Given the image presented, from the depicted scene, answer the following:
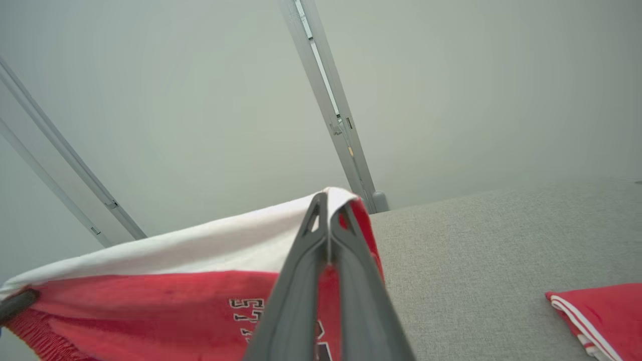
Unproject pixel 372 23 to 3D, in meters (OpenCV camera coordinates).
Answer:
(0.121, -0.373, 0.573)

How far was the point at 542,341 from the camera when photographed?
22.7 cm

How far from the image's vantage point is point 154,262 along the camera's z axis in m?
0.16

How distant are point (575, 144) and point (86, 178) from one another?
5.298 feet

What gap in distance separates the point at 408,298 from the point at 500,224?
7.40 inches

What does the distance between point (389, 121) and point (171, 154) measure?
2.401 ft

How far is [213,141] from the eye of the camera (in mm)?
795

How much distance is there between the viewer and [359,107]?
0.68m

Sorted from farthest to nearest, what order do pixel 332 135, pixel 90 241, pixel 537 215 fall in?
pixel 90 241, pixel 332 135, pixel 537 215

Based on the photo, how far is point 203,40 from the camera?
63.5 cm

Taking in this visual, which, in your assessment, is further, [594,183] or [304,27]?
[304,27]

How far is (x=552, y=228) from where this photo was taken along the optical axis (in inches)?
12.90

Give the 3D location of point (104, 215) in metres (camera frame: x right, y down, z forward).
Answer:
(-0.899, 0.142, 0.988)

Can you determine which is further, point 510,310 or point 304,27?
point 304,27

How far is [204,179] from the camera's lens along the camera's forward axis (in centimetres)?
88.2

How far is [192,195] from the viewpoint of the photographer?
36.53 inches

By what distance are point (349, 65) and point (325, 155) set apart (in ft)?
0.86

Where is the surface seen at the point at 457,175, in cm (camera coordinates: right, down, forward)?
(39.5, -1.6, 71.4)

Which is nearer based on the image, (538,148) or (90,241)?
(538,148)

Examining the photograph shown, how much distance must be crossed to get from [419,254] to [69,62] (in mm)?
1077

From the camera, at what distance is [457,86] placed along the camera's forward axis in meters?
0.61

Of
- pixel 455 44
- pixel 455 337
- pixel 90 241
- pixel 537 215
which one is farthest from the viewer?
pixel 90 241

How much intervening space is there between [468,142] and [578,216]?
370 mm
